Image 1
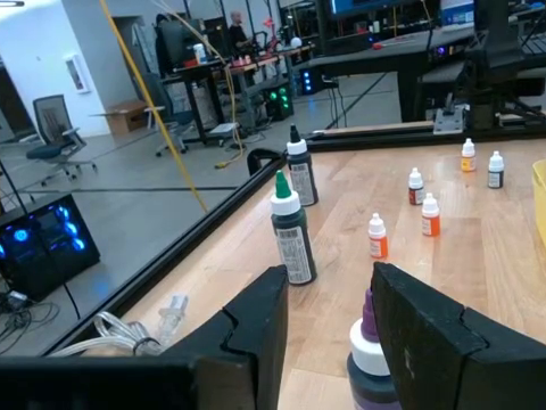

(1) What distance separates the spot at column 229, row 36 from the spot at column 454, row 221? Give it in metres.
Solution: 3.85 m
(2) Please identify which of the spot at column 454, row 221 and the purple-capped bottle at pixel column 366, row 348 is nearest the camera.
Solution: The purple-capped bottle at pixel column 366, row 348
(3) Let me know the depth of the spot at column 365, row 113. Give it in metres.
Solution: 3.35 m
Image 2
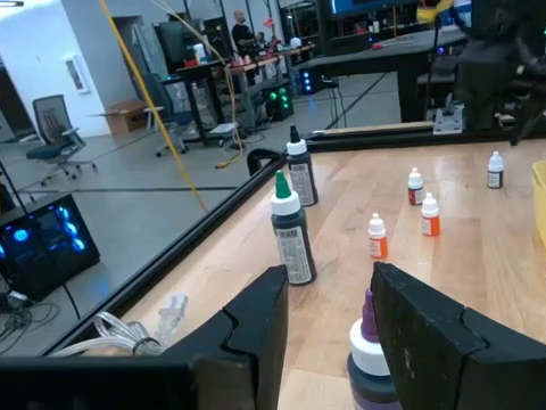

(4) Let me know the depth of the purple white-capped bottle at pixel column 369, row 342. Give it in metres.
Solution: 0.21 m
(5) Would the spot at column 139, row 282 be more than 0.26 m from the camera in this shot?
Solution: Yep
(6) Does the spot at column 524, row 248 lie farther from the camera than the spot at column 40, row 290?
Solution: Nope
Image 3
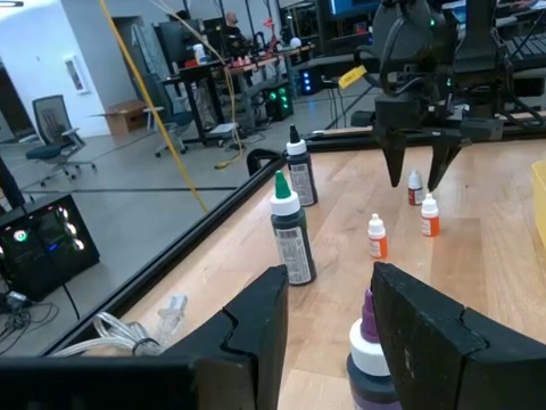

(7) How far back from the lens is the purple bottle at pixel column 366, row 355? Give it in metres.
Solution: 0.21 m
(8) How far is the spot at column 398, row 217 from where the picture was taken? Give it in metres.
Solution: 0.47 m
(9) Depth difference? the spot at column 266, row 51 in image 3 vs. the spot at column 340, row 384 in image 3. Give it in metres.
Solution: 3.77 m
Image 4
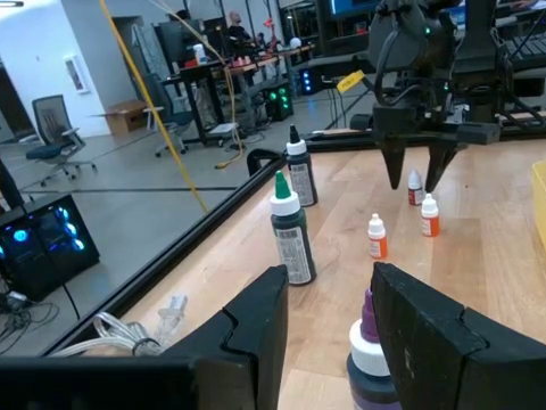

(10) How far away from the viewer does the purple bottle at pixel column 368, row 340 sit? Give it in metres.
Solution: 0.21 m
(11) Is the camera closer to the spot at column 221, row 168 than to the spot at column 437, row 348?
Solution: Nope
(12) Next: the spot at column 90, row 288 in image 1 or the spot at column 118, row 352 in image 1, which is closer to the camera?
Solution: The spot at column 118, row 352 in image 1
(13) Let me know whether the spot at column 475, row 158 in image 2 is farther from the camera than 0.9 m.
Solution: Nope
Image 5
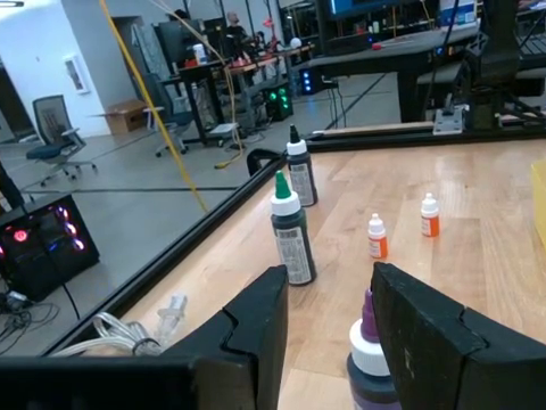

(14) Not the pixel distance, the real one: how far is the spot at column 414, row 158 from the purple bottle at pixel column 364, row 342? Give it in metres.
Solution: 0.50 m
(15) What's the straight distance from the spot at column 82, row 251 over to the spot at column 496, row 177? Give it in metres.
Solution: 2.39 m
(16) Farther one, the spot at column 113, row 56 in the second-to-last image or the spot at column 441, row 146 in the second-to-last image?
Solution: The spot at column 113, row 56 in the second-to-last image
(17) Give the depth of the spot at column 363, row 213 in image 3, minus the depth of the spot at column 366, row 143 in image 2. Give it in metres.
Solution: -0.24 m
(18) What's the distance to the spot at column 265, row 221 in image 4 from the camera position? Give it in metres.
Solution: 0.54 m
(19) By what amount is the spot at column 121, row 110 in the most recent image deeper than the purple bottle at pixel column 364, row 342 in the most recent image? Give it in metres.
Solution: 5.14 m
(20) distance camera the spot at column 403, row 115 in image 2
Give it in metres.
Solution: 1.08 m
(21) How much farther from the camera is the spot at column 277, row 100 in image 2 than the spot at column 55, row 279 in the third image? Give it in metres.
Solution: 2.02 m
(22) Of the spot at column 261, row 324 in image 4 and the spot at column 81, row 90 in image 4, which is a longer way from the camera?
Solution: The spot at column 81, row 90 in image 4
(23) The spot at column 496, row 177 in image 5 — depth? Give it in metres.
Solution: 0.51 m
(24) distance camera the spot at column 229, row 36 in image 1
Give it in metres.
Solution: 3.80 m
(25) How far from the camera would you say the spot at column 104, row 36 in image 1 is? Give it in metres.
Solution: 5.24 m
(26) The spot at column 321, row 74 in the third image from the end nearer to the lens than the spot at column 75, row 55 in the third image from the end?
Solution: Yep
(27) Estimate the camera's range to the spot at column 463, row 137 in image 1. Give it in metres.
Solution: 0.65 m
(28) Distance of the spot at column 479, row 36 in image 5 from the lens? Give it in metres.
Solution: 0.58 m
